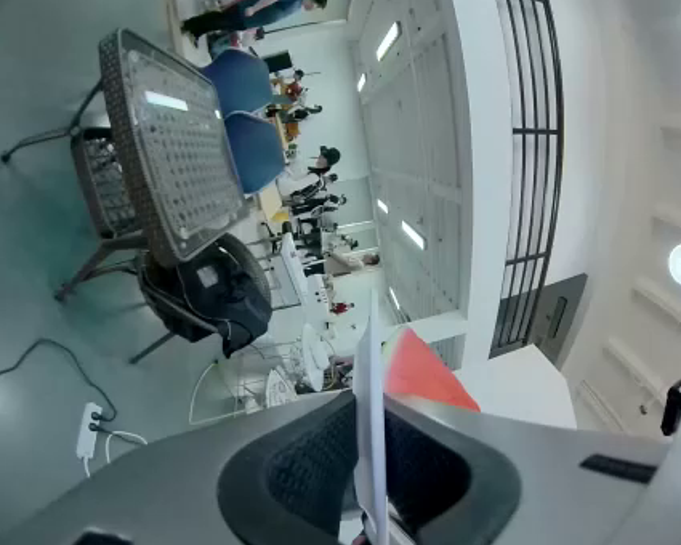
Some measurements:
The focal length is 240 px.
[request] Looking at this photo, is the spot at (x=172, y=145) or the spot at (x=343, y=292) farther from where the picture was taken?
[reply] The spot at (x=343, y=292).
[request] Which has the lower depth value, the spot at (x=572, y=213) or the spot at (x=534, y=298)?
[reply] The spot at (x=572, y=213).
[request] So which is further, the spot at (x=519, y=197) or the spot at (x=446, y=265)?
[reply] The spot at (x=446, y=265).
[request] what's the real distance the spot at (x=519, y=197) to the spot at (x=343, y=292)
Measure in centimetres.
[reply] About 652 cm.
